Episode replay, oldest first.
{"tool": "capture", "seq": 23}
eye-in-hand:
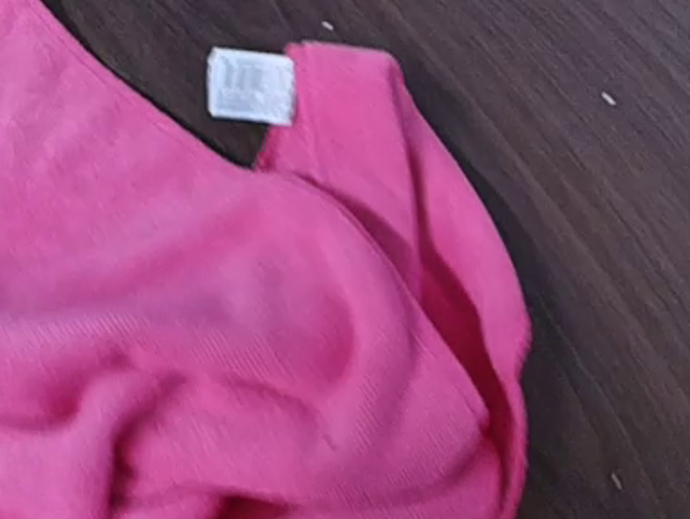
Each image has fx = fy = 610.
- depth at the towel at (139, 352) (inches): 6
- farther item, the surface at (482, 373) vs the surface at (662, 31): surface at (662, 31)
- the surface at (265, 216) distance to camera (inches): 7
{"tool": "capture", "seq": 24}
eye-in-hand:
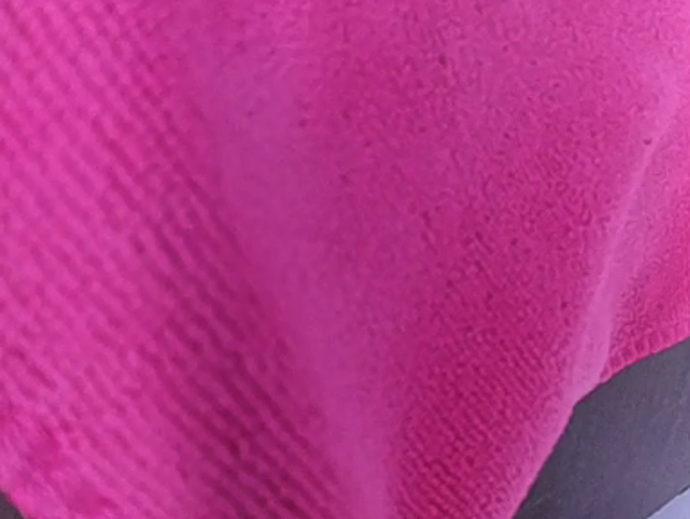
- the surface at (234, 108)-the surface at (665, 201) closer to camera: surface at (234, 108)
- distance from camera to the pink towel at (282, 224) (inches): 3
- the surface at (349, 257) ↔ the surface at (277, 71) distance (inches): 1
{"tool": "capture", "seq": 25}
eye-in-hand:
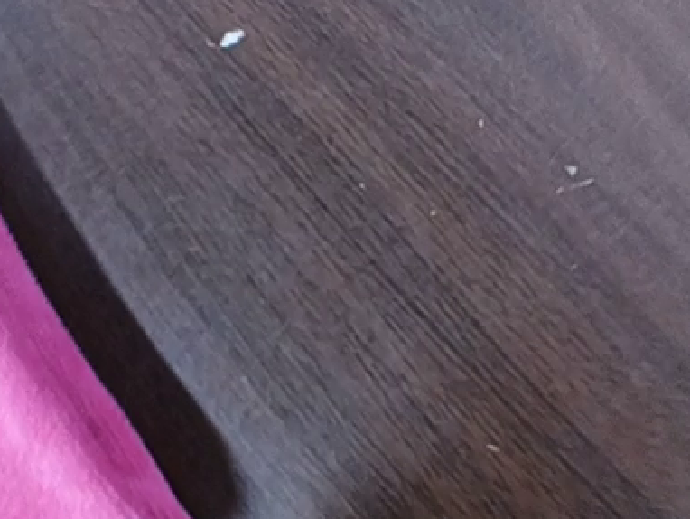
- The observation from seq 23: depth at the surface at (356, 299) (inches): 7
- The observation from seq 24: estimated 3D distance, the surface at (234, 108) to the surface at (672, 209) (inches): 4
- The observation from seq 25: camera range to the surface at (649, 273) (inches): 4
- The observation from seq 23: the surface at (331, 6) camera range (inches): 10
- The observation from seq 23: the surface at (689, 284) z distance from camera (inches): 8
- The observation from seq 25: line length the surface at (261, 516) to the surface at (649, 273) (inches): 3
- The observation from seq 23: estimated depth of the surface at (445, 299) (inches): 8
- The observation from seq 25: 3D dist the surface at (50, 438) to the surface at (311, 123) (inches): 3
